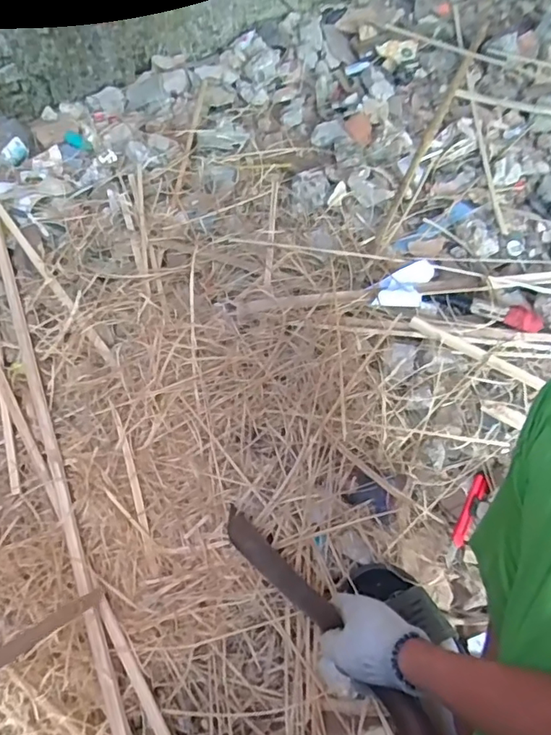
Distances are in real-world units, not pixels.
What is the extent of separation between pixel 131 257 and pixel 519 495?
83.3 cm

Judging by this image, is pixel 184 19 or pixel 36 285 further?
pixel 184 19

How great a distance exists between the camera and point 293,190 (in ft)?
3.897

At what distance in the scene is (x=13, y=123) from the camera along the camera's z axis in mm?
1234

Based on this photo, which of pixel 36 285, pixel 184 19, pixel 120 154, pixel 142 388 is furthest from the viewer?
pixel 184 19

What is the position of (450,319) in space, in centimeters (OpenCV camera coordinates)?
(33.2, -9.1, 99.4)

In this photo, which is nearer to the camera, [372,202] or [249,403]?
[249,403]

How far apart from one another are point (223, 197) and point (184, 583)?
0.806 metres

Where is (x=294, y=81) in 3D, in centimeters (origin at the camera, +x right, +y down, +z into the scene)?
(5.2, -77.3, 142.1)

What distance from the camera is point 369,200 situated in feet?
3.715

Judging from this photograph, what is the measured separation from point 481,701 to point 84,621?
53.3cm

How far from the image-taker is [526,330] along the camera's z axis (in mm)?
949

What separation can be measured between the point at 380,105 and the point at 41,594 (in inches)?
51.36

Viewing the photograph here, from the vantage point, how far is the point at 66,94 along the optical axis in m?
1.292

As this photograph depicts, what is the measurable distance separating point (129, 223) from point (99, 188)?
0.152 metres

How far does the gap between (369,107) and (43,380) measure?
1036 millimetres

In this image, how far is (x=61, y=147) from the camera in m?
1.245

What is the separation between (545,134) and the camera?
51.72 inches

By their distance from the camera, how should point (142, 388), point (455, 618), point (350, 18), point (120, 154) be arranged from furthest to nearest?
point (350, 18), point (120, 154), point (142, 388), point (455, 618)

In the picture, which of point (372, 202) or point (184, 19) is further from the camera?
point (184, 19)

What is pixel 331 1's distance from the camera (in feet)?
5.214

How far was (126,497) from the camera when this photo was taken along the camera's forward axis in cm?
82.6

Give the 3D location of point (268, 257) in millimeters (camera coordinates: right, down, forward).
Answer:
(-14, -221, 1052)
